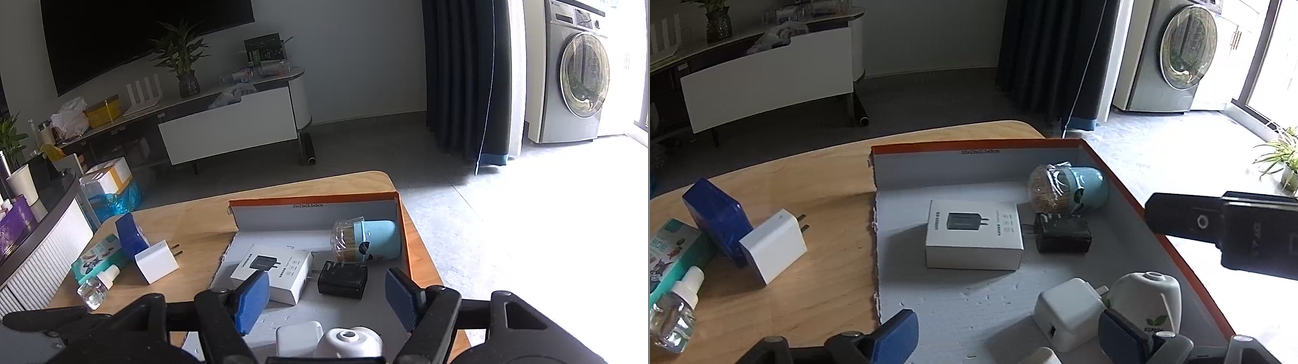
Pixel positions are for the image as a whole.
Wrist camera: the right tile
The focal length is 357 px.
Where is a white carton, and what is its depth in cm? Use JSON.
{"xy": [974, 238], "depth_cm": 27.4}
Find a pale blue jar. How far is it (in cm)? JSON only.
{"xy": [1071, 186], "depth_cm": 32.0}
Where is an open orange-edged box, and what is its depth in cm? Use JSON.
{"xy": [1165, 246], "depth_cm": 27.4}
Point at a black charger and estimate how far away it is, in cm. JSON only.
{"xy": [1063, 234], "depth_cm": 30.0}
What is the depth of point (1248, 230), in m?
0.080
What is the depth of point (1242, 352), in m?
0.077
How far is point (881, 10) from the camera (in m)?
1.231
